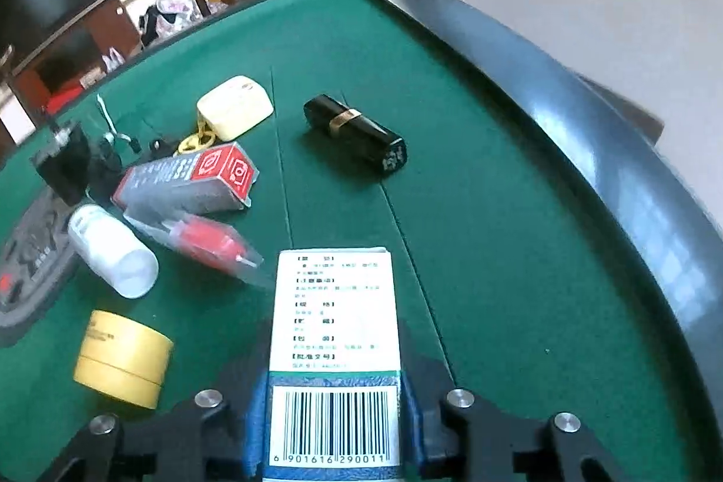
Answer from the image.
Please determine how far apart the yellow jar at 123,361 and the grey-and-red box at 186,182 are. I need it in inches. 3.9 inches
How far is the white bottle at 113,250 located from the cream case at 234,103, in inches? 5.0 inches
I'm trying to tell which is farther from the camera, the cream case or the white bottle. The cream case
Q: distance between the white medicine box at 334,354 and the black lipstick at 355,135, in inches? 4.7 inches
